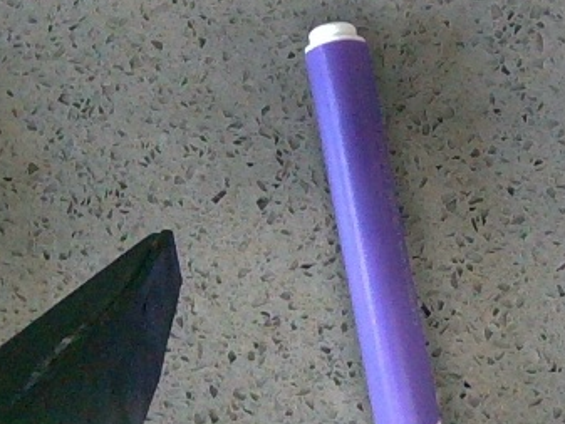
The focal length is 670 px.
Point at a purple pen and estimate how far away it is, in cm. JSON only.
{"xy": [374, 263], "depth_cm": 15.3}
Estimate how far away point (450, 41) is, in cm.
17.3
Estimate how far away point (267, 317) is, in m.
0.162
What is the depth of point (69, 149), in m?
0.168
